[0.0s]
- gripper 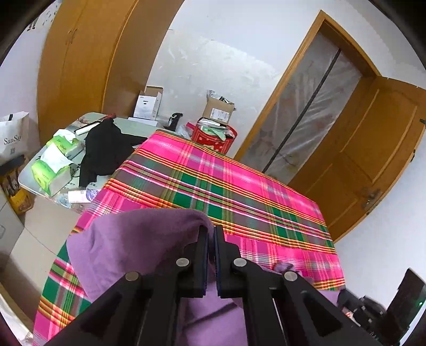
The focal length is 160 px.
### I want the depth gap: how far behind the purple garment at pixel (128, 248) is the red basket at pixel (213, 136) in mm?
902 millimeters

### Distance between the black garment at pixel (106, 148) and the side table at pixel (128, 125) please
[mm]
318 millimeters

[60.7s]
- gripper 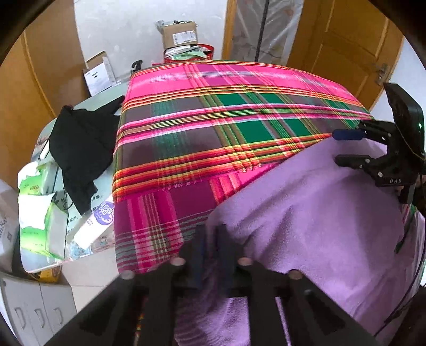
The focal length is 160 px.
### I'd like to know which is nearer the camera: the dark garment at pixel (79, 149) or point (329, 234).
point (329, 234)

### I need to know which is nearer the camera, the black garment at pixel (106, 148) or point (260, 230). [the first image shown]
point (260, 230)

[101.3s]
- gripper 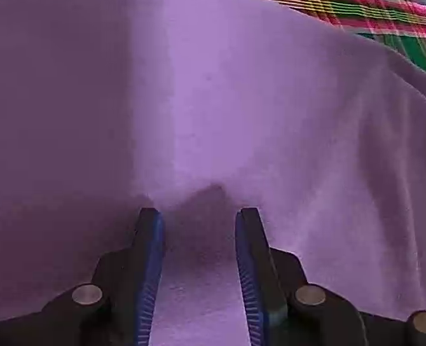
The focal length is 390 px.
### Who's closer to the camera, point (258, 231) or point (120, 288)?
point (120, 288)

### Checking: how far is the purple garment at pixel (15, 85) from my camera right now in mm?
110 millimeters

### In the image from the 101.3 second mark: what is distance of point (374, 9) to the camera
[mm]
265 millimeters

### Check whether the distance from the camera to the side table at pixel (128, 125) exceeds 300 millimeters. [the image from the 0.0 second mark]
yes

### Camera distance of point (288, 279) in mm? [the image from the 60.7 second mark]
64 millimeters

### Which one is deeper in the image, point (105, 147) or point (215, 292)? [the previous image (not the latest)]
point (105, 147)

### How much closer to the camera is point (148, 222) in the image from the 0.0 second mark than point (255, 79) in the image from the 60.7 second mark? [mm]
142 millimeters

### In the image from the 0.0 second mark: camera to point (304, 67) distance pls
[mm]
1027 millimeters

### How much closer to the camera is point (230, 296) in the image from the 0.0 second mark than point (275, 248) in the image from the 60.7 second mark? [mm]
56 millimeters

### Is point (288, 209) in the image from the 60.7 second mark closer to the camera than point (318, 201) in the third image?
yes

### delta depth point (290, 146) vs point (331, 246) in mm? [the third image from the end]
1105 millimeters

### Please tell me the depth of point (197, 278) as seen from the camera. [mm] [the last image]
131 millimeters

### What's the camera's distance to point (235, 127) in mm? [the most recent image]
151 millimeters

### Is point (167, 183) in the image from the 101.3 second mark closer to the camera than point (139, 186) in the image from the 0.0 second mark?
yes

